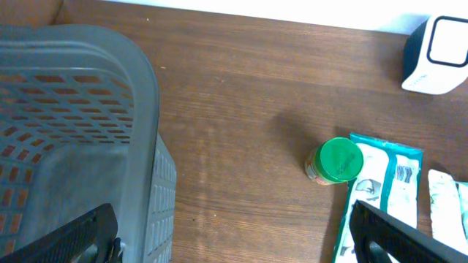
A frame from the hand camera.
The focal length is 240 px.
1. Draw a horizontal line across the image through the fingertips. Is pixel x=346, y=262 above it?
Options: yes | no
no
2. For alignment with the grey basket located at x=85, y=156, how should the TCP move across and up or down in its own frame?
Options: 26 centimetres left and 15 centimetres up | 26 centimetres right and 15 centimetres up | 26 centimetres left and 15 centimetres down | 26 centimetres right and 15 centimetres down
26 centimetres left and 15 centimetres down
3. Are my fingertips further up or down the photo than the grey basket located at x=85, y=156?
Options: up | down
down
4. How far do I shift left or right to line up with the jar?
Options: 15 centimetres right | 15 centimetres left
15 centimetres right
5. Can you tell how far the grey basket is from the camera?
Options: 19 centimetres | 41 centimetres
41 centimetres
